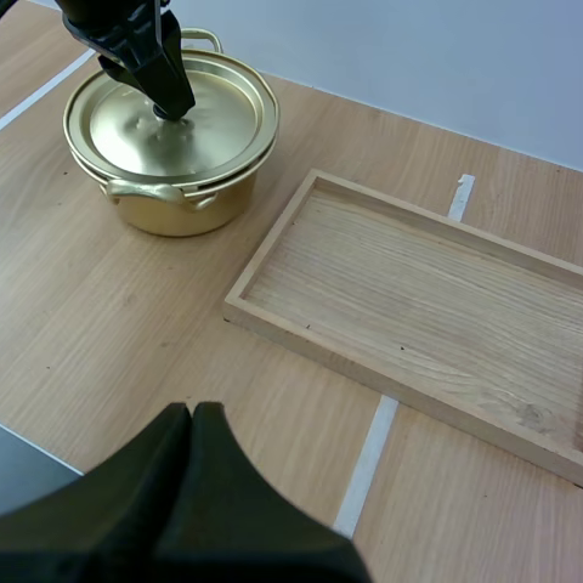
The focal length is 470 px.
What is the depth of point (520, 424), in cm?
31.0
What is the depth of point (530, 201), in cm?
43.5
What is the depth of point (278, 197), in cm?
43.2
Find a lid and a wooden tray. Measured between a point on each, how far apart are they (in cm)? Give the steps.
Lid: pixel (113, 128), depth ≈ 37.1 cm
Wooden tray: pixel (491, 334), depth ≈ 34.7 cm
Gap across the image ≈ 32.7 cm
Depth gap = 37.1 - 34.7 = 2.4 cm
Total distance = √(gap across the image² + depth gap²) = √(32.7² + 2.4²) = 32.8 cm
